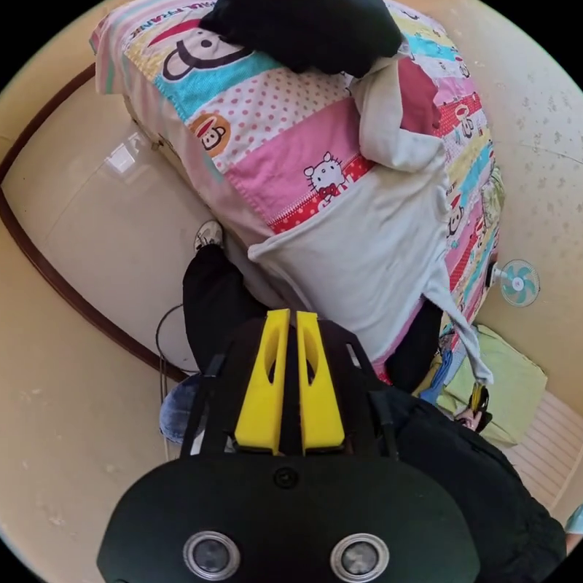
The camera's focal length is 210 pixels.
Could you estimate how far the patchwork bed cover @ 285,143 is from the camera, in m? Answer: 0.291 meters
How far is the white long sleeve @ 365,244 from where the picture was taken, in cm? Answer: 42.5 centimeters
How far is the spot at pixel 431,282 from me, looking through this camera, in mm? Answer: 640 millimeters
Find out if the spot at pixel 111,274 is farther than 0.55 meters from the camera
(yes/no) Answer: yes
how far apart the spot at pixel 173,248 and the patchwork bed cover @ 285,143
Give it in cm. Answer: 70.8 centimeters
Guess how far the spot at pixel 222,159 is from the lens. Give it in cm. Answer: 28.3 centimeters
